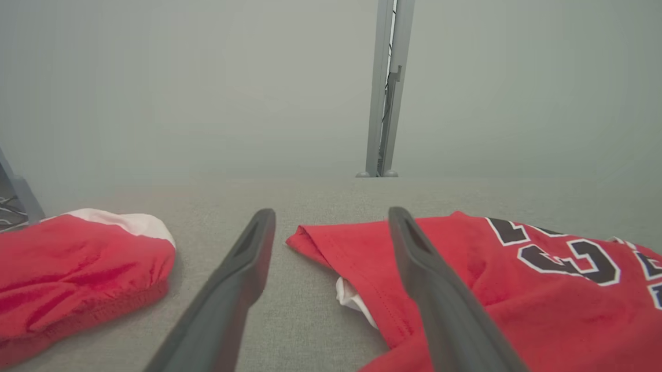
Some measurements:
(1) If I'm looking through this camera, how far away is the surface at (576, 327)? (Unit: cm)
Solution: Roughly 17.3 centimetres
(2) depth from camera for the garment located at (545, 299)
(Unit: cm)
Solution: Roughly 17.6 centimetres
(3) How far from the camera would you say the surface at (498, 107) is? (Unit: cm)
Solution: Roughly 68.1 centimetres
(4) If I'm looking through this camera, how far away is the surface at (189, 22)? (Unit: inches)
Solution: Roughly 23.4 inches
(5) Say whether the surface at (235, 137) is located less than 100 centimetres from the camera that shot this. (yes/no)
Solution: Yes
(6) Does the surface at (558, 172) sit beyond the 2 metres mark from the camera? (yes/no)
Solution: No
